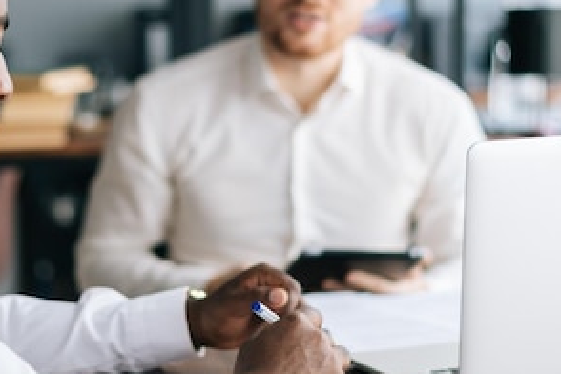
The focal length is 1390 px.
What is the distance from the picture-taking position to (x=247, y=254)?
254 centimetres

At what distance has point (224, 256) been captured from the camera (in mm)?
2544

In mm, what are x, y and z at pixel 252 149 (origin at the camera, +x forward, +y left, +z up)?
(2569, 51, 69)

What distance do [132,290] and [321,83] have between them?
0.55 meters

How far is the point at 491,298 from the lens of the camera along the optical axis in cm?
130

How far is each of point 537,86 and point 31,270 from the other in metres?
2.61

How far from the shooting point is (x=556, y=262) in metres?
1.32

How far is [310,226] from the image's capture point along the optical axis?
258 cm

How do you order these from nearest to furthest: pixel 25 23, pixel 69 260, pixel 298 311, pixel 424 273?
1. pixel 298 311
2. pixel 424 273
3. pixel 69 260
4. pixel 25 23

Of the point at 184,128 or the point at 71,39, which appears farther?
the point at 71,39

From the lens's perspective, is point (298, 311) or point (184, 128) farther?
point (184, 128)

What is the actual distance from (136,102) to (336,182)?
40cm

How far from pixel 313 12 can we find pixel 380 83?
0.21m

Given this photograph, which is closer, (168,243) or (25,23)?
(168,243)

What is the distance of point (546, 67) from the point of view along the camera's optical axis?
3.87 metres

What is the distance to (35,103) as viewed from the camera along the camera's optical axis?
3125 mm

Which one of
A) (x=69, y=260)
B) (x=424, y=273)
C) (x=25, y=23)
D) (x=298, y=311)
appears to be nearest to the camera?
(x=298, y=311)

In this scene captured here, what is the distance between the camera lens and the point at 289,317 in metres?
1.32

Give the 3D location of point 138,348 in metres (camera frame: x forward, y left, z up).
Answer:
(1.52, 0.16, -0.18)

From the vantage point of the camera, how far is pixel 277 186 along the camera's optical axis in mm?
2573

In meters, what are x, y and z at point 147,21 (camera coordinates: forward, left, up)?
(6.74, 0.64, 0.80)

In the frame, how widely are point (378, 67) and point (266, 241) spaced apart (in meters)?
0.40

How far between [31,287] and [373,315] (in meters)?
2.49
